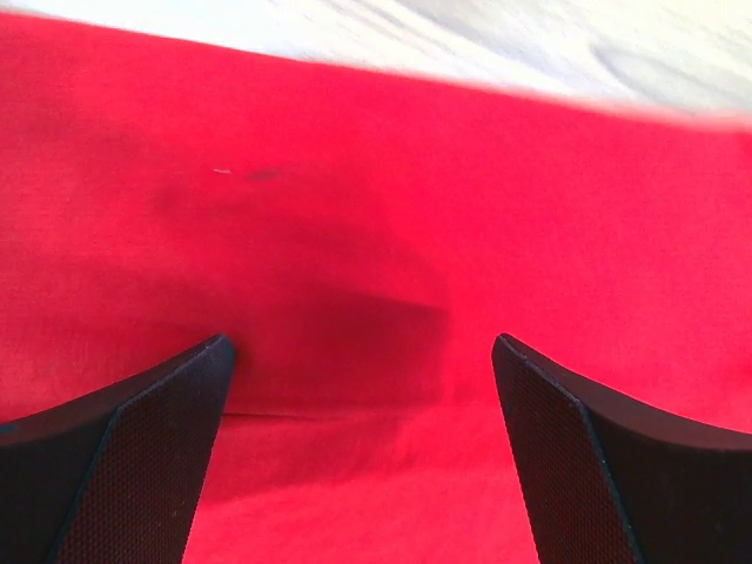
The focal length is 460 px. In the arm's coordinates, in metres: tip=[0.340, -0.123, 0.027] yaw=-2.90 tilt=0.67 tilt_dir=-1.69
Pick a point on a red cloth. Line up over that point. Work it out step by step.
Red cloth: pixel (356, 222)
Going straight down, the gripper lands at: (356, 340)
Gap right in the image ≈ 0.001 m
Gap up in the image ≈ 0.039 m
Image right, in the arm's axes = (cos(yaw), sin(yaw)) = (cos(-2.90), sin(-2.90)) = (-0.971, -0.239)
Image up, in the arm's axes = (-sin(yaw), cos(yaw)) = (0.239, -0.971)
Move = gap right × image right + gap up × image up = 0.001 × (-0.971, -0.239) + 0.039 × (0.239, -0.971) = (0.008, -0.038) m
Target = tip + move = (0.340, -0.123) + (0.008, -0.038) = (0.348, -0.161) m
Length of the move = √(0.008² + (-0.038)²) = 0.039 m
Lined up before the move (within 0.02 m)? 0.039 ≥ 0.02, so no
